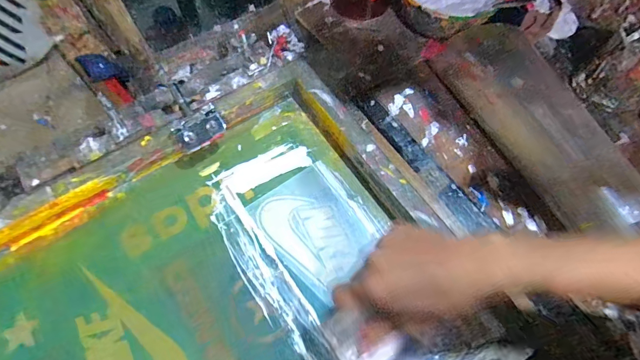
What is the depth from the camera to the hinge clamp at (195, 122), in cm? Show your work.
Edges: (181, 89), (181, 150)
Real size across the view ≈ 8.2 cm
Apparent size = 150 − 89 = 61 px
Focal length ≈ 360 px
Distance = focal length × real size / apparent size = 360 × 8.2 / 61 = 48.4 cm
